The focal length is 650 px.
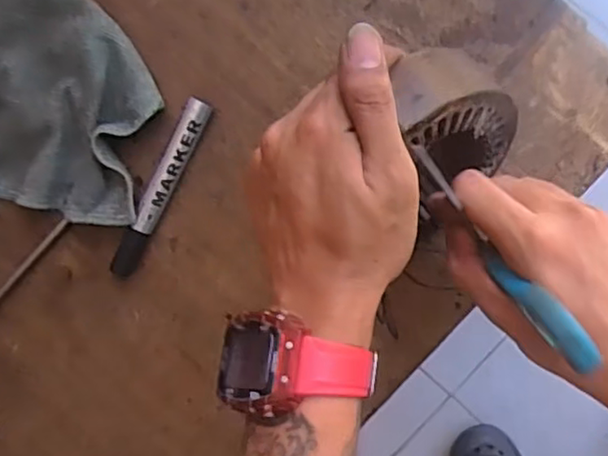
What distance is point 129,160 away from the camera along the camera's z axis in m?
0.475

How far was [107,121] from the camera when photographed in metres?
0.465

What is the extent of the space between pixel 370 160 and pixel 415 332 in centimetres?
18.9

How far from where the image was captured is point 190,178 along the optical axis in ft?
1.535

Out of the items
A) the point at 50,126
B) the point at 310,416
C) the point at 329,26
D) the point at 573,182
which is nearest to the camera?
the point at 310,416

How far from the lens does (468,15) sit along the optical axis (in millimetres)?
405

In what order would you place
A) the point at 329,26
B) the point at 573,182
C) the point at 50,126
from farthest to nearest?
the point at 50,126
the point at 329,26
the point at 573,182

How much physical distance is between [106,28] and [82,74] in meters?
0.035

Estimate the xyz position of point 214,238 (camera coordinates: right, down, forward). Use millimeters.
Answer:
(-61, 8, 471)

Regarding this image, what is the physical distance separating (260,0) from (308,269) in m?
0.230

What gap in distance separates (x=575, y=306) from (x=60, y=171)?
0.364 metres

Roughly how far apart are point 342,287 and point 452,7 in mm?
220

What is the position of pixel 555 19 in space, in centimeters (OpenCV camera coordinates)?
(15.8, -13.0, 38.9)

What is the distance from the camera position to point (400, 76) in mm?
309

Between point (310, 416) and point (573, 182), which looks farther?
point (573, 182)

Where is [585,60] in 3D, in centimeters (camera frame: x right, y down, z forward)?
(17.7, -10.5, 38.7)

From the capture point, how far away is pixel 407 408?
109.0 cm

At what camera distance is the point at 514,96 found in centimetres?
39.7

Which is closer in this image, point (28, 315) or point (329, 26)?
point (329, 26)

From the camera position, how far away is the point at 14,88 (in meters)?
0.484

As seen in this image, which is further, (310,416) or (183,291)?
(183,291)

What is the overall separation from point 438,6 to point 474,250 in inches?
6.93

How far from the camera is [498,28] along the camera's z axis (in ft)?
1.313
